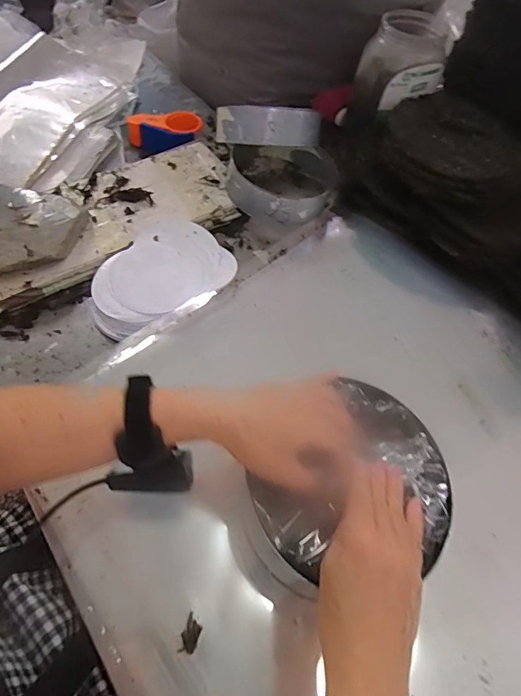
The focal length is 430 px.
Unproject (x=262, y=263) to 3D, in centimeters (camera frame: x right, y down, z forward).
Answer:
(0.1, -13.0, 63.7)

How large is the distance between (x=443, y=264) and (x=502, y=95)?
40.8 centimetres

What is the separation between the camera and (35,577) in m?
0.446

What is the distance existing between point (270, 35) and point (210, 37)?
181 mm

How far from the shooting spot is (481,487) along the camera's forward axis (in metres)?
0.504

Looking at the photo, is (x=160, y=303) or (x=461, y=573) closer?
(x=461, y=573)

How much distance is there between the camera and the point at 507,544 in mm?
482

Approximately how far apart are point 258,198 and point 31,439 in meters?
0.456

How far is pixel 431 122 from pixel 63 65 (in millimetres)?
862

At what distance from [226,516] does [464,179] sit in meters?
0.545

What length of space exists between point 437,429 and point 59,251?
0.522 metres

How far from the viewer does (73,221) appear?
57.3 cm

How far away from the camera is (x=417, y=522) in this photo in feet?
1.232

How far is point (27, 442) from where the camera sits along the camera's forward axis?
32.1 cm

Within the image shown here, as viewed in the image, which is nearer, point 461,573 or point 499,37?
point 461,573

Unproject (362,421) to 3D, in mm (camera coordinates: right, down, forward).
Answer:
(93, 64, 429)

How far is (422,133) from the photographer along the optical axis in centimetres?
63.3

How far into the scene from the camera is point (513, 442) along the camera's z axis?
1.756 feet

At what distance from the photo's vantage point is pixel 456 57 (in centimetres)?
80.9

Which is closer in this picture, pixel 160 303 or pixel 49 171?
pixel 160 303

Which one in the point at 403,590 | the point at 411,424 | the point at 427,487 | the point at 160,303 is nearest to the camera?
the point at 403,590

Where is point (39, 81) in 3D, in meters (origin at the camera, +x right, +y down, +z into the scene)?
(-0.512, -0.615, 0.894)

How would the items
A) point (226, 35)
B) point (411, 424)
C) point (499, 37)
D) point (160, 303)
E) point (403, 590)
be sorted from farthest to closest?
point (226, 35)
point (499, 37)
point (160, 303)
point (411, 424)
point (403, 590)
